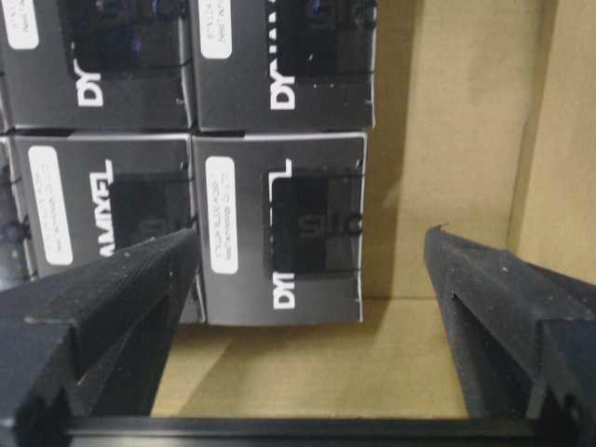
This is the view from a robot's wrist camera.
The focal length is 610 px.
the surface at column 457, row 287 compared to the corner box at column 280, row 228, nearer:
surface at column 457, row 287
